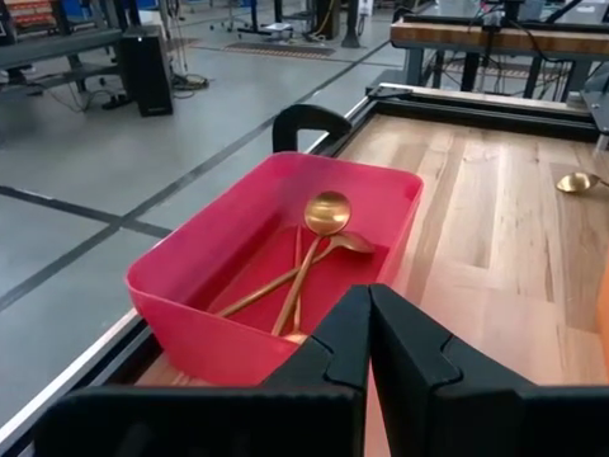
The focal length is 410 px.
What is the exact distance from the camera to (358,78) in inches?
159.69

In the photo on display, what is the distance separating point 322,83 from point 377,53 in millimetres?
1446

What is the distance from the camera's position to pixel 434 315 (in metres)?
0.28

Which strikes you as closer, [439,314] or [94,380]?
[94,380]

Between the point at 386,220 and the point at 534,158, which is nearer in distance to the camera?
the point at 386,220

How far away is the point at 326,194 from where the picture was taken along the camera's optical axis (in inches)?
13.36

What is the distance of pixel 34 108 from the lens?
11.347ft

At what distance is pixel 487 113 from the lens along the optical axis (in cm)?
57.1

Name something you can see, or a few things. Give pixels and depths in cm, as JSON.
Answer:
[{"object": "gold spoon", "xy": [576, 182], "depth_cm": 41.9}]

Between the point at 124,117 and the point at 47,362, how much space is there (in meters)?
2.43

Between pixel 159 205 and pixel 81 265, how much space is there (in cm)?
50.8

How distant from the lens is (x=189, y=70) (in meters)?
4.43

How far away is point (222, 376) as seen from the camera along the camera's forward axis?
0.22 m

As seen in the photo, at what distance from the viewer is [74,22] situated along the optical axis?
3.54 m

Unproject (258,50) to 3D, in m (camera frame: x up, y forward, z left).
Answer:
(2.213, 5.164, 0.565)

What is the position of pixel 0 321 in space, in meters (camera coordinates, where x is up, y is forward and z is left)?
(-0.321, 1.473, 1.040)

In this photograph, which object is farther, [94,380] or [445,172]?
[445,172]
